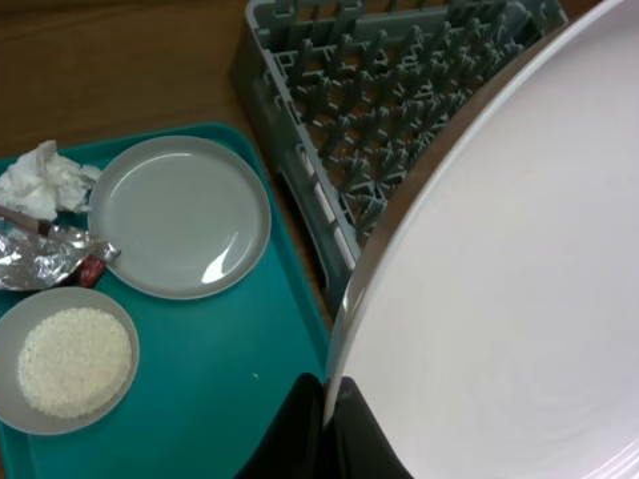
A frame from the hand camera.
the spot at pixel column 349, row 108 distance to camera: 57.8 cm
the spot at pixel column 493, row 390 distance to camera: 12.1 cm
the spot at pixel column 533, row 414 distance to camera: 13.1 cm
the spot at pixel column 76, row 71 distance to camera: 50.5 cm
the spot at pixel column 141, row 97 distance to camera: 51.8 cm
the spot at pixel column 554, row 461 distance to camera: 14.2 cm
